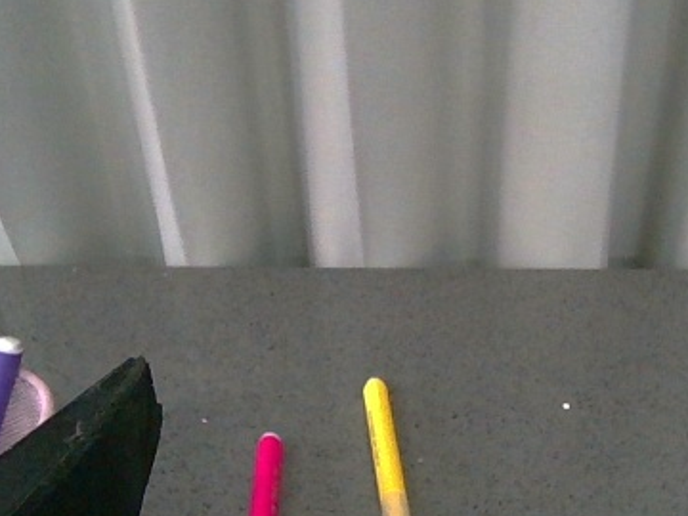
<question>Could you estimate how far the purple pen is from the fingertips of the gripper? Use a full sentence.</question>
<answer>The distance from the fingertips to the purple pen is 307 mm.</answer>
